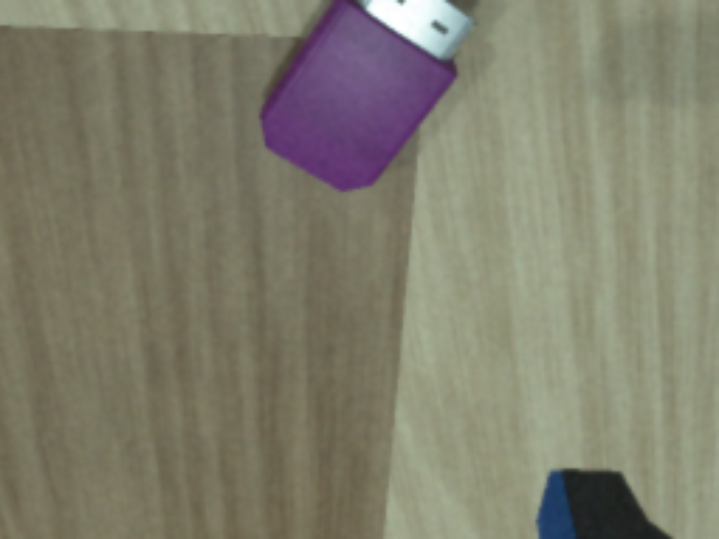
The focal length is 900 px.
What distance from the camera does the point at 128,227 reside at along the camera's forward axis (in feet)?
0.805

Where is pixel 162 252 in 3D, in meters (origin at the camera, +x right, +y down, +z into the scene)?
(-0.055, -0.005, 0.250)

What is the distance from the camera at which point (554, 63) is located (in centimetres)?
21.9

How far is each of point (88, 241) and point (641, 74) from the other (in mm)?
151

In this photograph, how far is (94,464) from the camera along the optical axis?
29.9 cm

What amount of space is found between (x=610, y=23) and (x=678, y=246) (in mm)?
69

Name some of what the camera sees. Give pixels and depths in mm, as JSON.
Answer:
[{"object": "plug", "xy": [367, 77], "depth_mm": 209}]

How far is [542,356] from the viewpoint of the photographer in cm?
27.2

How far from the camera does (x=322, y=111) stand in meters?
0.214

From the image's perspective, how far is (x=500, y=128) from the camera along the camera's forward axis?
0.751 feet

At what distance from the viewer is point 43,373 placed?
0.276 m

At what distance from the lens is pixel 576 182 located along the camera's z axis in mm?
238

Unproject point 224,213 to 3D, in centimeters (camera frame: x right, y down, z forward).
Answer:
(-3.6, -1.5, 24.3)
